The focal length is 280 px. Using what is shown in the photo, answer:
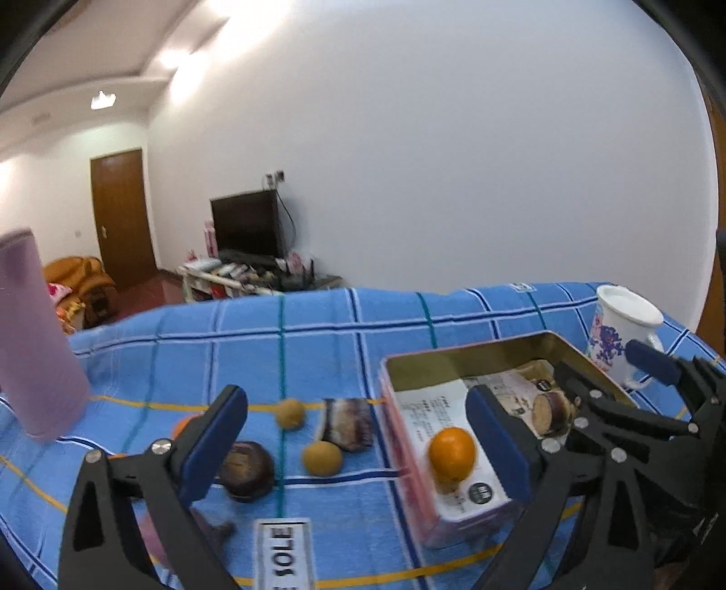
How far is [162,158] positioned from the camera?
8.198ft

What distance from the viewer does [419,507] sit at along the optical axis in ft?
0.396

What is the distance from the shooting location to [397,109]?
3.493 feet

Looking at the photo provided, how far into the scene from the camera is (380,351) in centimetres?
27.7

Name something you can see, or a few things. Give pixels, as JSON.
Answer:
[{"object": "white cloth label", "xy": [285, 554]}]

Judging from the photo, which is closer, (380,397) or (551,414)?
(551,414)

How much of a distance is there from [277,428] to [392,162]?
4.276ft

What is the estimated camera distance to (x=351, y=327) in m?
0.287

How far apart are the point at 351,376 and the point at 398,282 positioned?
1211mm

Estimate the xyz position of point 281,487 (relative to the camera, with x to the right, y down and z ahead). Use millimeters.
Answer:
(-52, 126, 164)

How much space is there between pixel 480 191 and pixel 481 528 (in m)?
1.222

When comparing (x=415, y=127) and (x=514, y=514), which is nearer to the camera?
(x=514, y=514)

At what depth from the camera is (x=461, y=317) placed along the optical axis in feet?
0.959

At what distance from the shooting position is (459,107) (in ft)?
3.005

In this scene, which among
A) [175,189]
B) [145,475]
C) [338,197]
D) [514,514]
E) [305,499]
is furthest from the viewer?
[175,189]

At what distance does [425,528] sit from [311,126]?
173.0 cm

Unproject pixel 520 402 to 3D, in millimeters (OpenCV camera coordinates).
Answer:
(158, 88, 221)

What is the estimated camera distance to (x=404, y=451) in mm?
154
